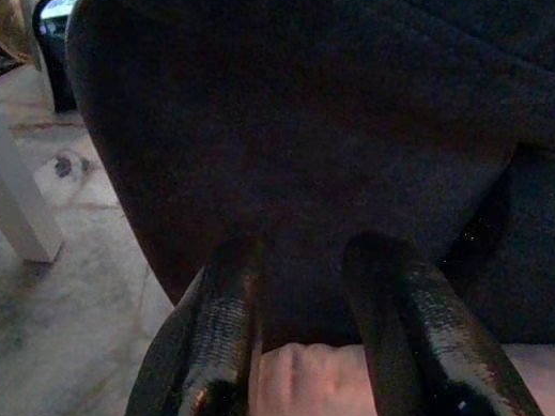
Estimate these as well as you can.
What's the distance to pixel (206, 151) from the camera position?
22.4 centimeters

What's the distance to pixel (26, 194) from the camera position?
58.6 centimeters

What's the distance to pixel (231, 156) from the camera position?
22.5 centimeters

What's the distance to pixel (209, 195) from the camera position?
25.2 centimeters

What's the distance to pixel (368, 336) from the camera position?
8.2 centimeters

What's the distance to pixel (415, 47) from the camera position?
12.2 centimeters

